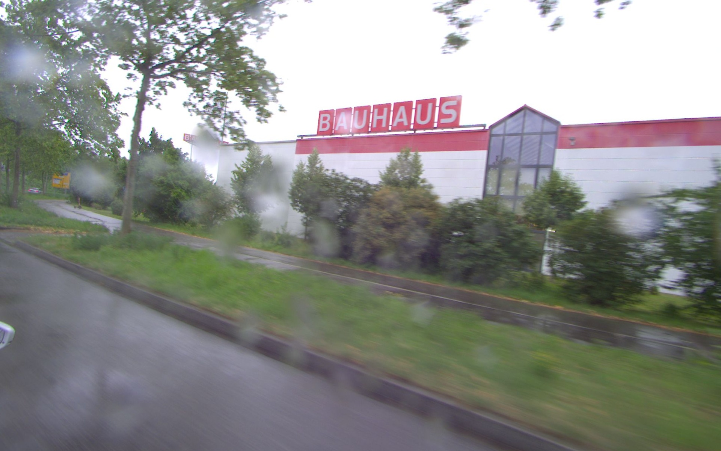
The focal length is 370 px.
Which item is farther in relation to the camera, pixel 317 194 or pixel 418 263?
pixel 317 194

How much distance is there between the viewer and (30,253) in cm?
960

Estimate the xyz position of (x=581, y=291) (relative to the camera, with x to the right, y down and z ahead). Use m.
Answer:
(6.30, 1.56, 10.67)

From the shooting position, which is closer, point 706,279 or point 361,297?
point 361,297

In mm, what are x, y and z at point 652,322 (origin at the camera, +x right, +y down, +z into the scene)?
(7061, 2030, 9009)

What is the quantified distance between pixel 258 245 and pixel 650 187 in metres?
20.9

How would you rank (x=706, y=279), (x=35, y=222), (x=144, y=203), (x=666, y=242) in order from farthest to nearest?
(x=144, y=203) → (x=35, y=222) → (x=666, y=242) → (x=706, y=279)

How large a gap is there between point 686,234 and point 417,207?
7671 mm

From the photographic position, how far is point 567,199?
17.1 meters

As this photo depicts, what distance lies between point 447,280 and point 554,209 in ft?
27.2

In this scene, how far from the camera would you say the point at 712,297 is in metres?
9.54

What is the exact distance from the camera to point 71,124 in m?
20.9

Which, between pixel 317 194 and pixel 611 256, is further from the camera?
pixel 317 194

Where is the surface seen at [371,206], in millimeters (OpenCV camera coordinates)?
(370, -1089, 14350)

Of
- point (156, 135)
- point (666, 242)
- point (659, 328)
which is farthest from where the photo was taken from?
point (156, 135)

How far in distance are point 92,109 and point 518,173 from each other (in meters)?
25.6

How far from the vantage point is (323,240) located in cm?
1540

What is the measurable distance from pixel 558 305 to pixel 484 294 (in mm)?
1940

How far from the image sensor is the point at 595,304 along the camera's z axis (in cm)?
1074

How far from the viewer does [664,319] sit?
9.48 metres

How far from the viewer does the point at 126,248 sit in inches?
372

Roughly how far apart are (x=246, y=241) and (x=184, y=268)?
34.6 ft

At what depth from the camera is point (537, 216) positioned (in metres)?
17.9
